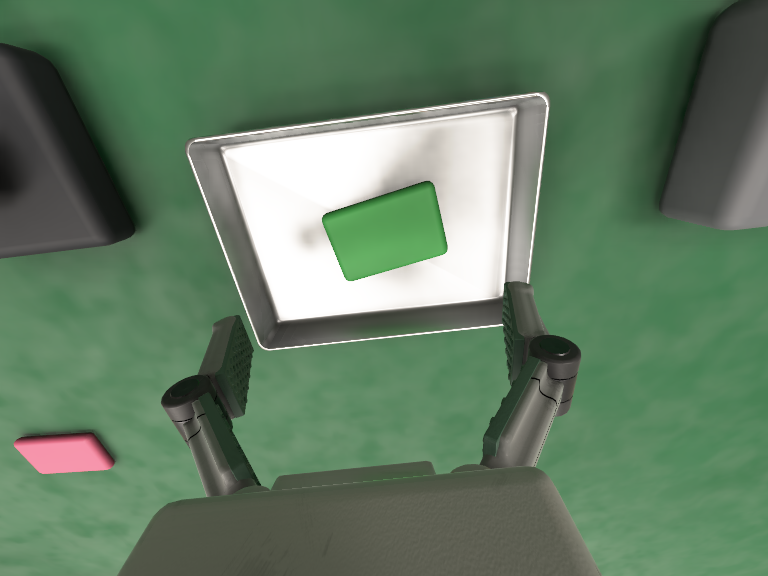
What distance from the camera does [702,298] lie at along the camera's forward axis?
0.27 meters

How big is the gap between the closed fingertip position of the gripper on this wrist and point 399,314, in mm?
109

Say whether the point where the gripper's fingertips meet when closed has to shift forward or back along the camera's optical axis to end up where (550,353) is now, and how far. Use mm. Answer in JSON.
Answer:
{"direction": "back", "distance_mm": 61}

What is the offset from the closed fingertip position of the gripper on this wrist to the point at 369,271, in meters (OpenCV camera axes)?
(-0.006, -0.030, 0.080)

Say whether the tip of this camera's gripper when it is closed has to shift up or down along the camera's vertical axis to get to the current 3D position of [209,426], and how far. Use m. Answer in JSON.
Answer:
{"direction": "down", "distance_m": 0.027}

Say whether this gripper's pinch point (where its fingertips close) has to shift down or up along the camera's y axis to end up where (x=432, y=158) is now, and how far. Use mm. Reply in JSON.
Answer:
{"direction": "up", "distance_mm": 112}

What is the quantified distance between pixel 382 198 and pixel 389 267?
55mm

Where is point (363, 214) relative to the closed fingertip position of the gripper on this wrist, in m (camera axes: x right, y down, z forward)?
(-0.009, -0.071, 0.060)

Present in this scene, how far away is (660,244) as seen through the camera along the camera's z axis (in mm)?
248

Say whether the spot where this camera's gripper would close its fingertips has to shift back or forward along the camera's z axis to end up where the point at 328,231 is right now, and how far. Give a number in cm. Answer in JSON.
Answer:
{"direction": "forward", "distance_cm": 6.6}

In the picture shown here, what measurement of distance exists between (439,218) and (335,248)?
84 mm

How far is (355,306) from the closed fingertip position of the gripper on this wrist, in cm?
11.1

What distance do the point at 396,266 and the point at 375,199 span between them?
2.18 inches

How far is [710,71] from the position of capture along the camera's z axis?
0.18 metres

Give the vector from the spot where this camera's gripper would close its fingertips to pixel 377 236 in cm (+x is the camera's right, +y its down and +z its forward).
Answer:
(0.1, -5.6, 6.7)

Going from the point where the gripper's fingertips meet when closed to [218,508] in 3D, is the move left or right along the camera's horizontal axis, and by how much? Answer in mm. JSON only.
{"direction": "left", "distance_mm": 25}

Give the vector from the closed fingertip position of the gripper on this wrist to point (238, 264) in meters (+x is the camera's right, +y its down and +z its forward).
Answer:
(-0.103, -0.034, 0.060)

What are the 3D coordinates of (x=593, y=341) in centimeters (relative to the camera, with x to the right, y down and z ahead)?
(21.2, 5.4, 29.2)

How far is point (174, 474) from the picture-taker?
37.5 centimetres

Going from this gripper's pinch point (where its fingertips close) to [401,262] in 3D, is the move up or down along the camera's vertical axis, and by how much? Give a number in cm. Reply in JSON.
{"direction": "up", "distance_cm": 3.7}
